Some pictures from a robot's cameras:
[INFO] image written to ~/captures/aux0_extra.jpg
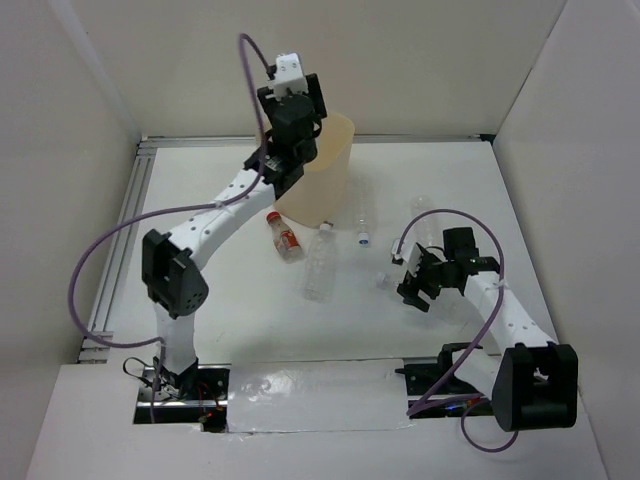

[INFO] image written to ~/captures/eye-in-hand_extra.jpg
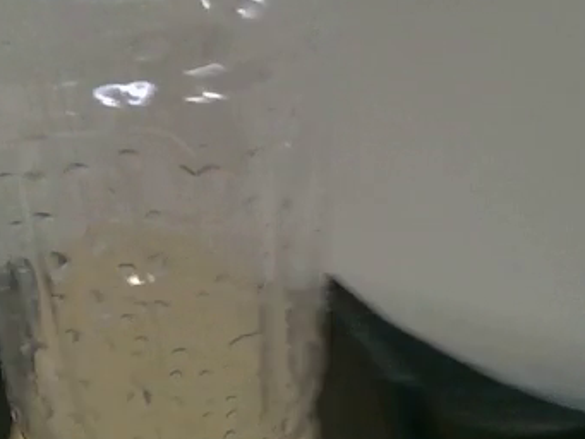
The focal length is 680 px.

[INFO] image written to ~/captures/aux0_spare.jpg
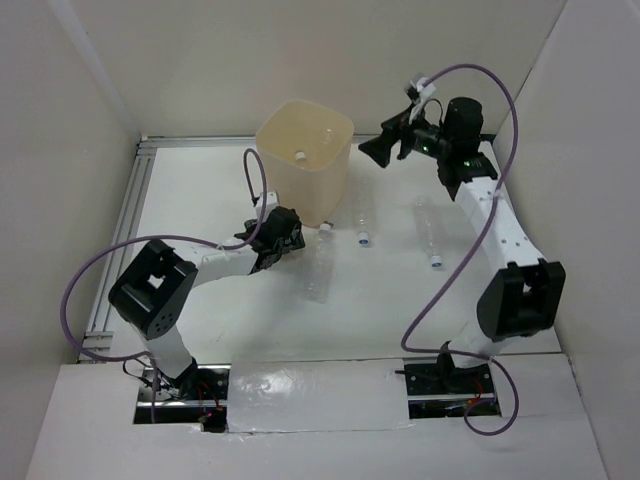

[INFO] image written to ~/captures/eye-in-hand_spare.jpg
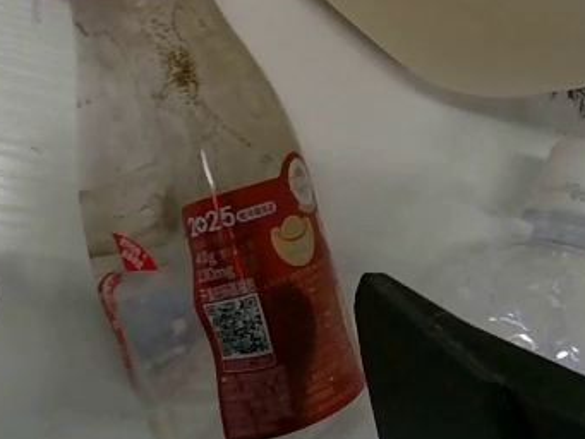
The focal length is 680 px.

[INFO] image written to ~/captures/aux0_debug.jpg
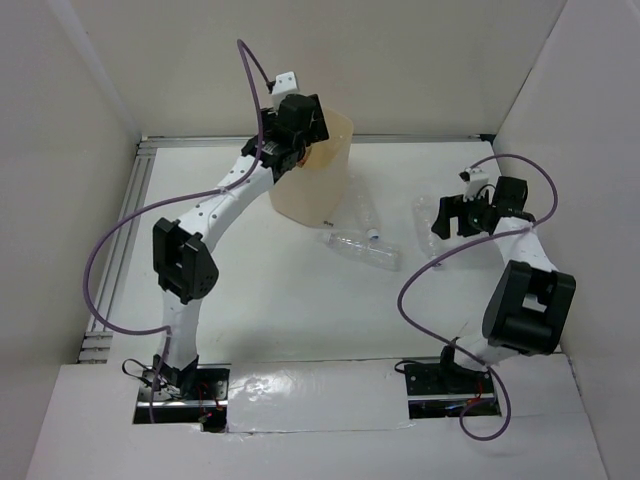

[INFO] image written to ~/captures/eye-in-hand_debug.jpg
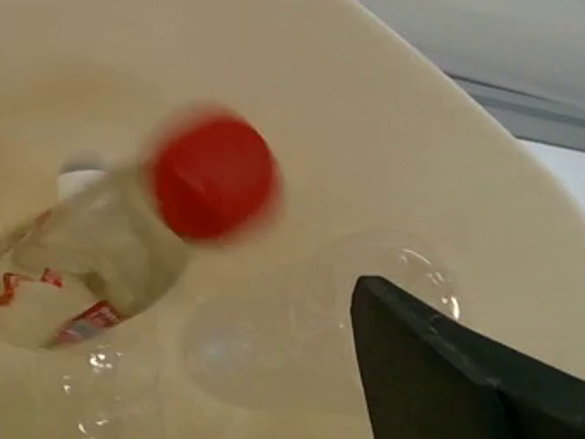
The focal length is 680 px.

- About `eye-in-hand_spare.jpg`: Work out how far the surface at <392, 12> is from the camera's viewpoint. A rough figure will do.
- 19 cm
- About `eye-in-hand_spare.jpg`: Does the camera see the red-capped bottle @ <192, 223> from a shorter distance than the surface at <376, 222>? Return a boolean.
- true
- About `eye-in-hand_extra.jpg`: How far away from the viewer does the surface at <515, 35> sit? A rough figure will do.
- 41 cm
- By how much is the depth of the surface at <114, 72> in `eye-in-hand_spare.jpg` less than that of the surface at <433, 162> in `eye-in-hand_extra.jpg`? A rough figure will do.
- 34 cm
